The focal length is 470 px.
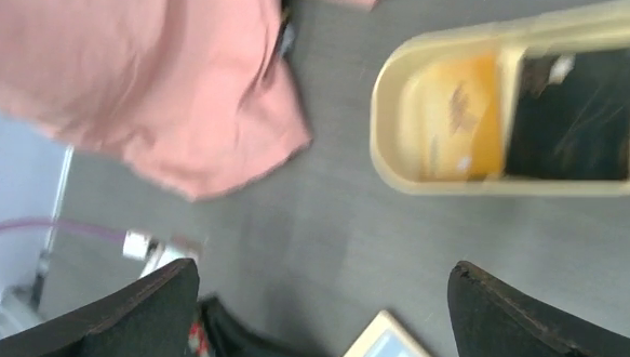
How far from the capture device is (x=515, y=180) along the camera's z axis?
0.31 meters

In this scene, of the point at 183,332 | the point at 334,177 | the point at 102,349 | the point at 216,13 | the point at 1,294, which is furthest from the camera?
the point at 1,294

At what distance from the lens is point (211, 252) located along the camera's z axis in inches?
18.47

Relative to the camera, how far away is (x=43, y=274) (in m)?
0.64

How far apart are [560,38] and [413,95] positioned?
104mm

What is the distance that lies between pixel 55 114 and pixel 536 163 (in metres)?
0.39

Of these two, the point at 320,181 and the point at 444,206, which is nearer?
the point at 444,206

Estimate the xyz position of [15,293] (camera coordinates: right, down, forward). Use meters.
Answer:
(-0.443, 0.171, 0.687)

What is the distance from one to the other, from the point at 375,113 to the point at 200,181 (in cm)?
21.3

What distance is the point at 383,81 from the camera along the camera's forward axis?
1.118 feet

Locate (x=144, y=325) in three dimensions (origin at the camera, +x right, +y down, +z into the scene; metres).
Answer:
(-0.039, 0.034, 0.106)

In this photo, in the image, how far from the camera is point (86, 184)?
0.59 metres

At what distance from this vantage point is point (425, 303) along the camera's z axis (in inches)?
13.57

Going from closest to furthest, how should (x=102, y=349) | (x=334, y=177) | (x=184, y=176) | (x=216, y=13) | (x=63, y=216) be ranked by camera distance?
(x=102, y=349) → (x=334, y=177) → (x=216, y=13) → (x=184, y=176) → (x=63, y=216)

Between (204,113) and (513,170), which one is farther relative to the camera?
(204,113)

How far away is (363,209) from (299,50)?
157 millimetres

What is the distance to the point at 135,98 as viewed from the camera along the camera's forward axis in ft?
1.52

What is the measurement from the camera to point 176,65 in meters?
0.46

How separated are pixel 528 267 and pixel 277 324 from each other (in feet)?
0.73

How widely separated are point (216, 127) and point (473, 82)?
22.6cm

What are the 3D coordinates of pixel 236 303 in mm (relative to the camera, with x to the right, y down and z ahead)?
(-76, 121, 447)

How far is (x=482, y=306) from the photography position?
11.3 centimetres

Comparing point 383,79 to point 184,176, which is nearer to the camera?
point 383,79
